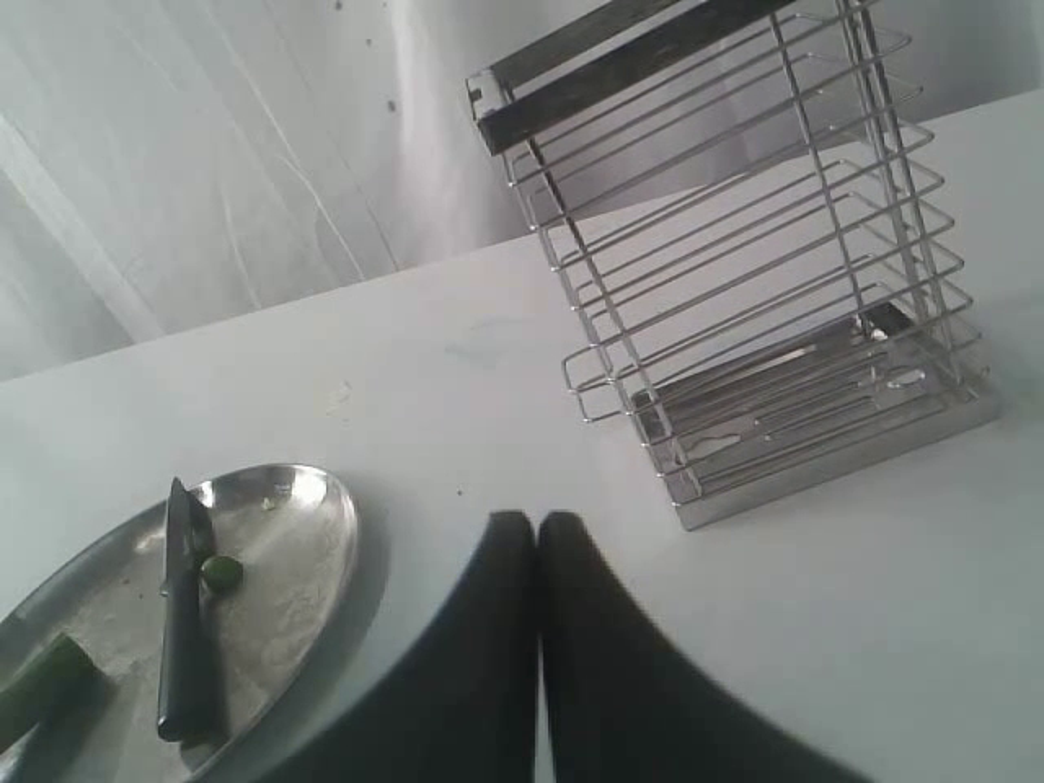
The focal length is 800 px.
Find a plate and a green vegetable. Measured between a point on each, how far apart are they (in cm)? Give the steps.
Plate: pixel (284, 517), depth: about 52.6 cm
Green vegetable: pixel (222, 571), depth: about 48.6 cm
Offset across the image: about 3.5 cm
Depth offset = 52.6 - 48.6 = 4.0 cm
Distance = sqrt(offset across the image^2 + depth offset^2) = sqrt(3.5^2 + 4.0^2) = 5.3 cm
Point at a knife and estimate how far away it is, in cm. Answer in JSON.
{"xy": [190, 713], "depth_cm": 39.2}
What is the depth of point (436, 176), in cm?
88.4
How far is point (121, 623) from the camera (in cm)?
49.6
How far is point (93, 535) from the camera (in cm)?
61.3
